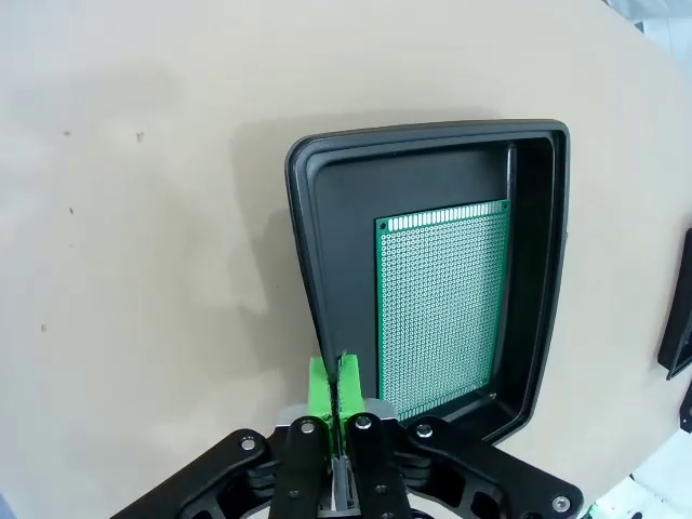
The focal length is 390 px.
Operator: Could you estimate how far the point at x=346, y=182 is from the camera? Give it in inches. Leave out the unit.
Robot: 5.5
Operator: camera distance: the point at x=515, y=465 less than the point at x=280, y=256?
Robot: yes
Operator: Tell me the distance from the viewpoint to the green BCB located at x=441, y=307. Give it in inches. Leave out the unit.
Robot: 6.8
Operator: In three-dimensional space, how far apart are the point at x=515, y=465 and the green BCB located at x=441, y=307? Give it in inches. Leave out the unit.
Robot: 3.8
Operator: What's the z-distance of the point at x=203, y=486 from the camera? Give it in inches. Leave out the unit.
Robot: 3.1
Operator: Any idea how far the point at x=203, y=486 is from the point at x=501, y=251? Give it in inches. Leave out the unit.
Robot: 6.4
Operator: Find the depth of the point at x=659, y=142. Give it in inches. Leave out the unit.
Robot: 10.1
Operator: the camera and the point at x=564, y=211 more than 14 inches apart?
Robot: no
